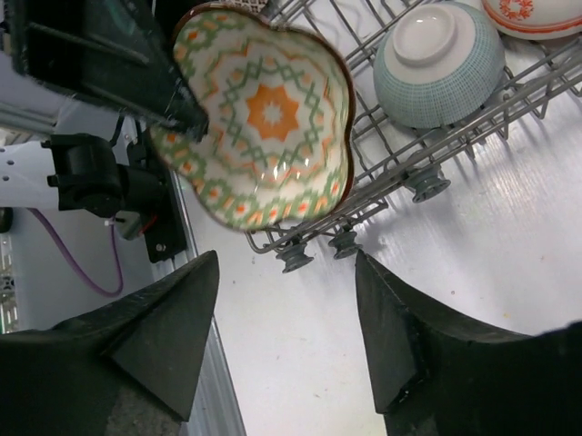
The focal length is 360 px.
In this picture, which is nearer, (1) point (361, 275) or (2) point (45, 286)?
(1) point (361, 275)

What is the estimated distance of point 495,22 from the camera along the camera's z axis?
29.6 cm

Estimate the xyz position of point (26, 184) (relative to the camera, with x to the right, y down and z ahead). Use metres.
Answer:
(-0.282, -0.033, 0.368)

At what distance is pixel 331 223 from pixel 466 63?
16.6cm

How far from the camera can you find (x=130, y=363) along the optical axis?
0.245 feet

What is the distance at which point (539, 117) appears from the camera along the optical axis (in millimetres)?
286

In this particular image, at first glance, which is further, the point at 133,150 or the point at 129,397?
the point at 133,150

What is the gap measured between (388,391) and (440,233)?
0.850ft

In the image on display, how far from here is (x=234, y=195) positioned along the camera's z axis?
0.551 feet

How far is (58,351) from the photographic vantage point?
0.053m

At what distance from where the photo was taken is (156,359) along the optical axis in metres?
0.088

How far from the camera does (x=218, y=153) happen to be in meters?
0.162

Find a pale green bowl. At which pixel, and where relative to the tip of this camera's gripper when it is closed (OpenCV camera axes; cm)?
[439,54], offset (11.5, -14.4, 12.7)

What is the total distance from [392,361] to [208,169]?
0.113 meters

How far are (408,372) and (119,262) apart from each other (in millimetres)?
574

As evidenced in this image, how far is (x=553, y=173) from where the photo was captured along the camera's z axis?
28.9cm

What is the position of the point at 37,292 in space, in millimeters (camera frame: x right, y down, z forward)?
(-502, 146, 683)

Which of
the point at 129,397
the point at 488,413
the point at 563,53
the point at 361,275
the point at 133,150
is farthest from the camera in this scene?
the point at 133,150
